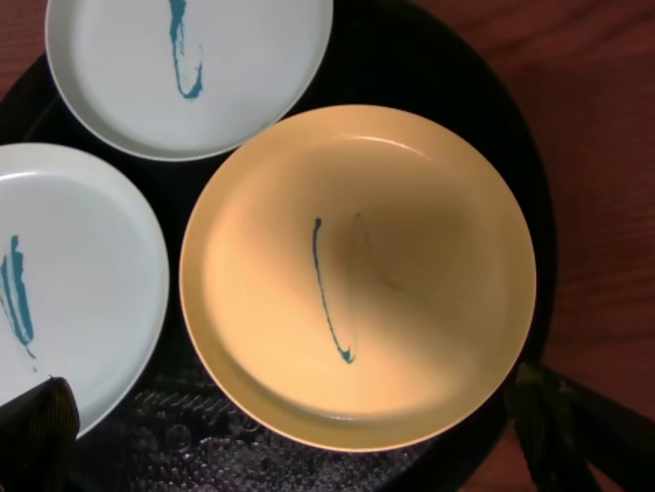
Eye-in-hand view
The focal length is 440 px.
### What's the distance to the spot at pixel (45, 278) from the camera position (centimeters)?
24.6 cm.

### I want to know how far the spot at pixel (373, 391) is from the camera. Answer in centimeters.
23.4 cm.

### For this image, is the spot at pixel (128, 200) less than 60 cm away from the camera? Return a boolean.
True

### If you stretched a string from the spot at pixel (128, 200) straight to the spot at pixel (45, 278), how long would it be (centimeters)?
6.8 cm.

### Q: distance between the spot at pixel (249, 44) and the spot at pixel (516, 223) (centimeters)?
18.9 cm.

